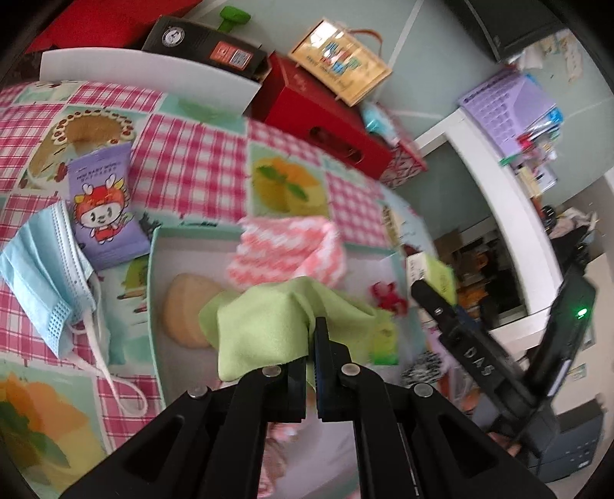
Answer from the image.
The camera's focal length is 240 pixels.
pink-and-white knitted cloth visible ... True.
light green cloth (x, y) ... (265, 326)
depth of the shallow white tray near (155, 299) ... 125 millimeters.
